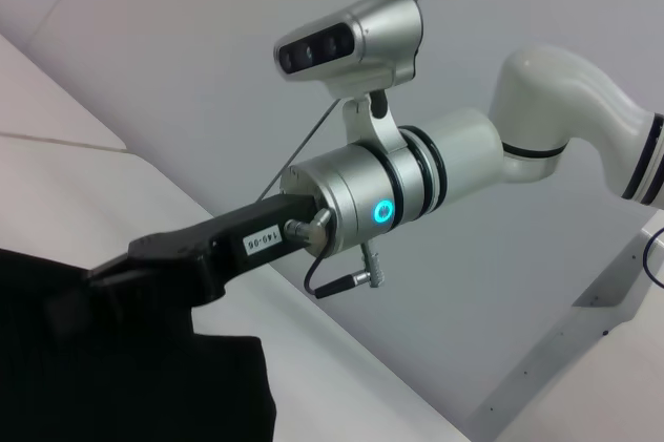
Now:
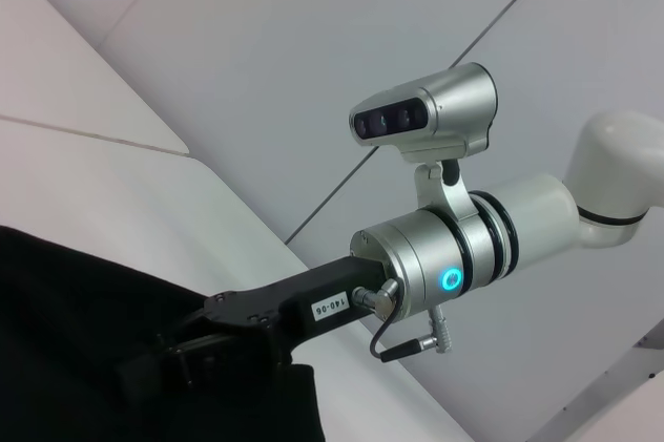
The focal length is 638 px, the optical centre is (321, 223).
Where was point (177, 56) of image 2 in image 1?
[105, 52]
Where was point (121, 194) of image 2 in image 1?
[53, 191]
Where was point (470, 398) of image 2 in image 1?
[424, 365]
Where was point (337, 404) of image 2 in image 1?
[290, 380]
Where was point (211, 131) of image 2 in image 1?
[147, 126]
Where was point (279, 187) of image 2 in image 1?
[221, 176]
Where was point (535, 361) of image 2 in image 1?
[483, 323]
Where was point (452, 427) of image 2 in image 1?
[409, 395]
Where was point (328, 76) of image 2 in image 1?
[259, 61]
